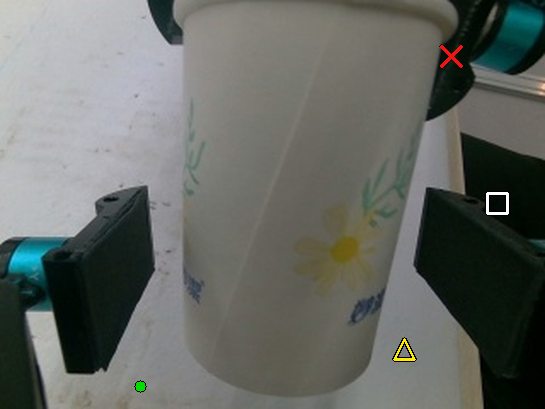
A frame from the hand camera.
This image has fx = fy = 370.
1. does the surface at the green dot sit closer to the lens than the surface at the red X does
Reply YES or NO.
NO.
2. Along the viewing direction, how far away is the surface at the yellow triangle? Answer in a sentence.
The surface at the yellow triangle appears at a camera distance of 17.2 cm.
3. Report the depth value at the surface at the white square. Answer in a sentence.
The distance between the lens and the surface at the white square is 32.5 cm.
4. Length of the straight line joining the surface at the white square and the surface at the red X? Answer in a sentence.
The actual distance between the surface at the white square and the surface at the red X is close to 26.6 cm.
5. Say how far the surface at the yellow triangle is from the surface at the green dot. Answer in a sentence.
The surface at the yellow triangle and the surface at the green dot sit about 11.9 cm from each other.
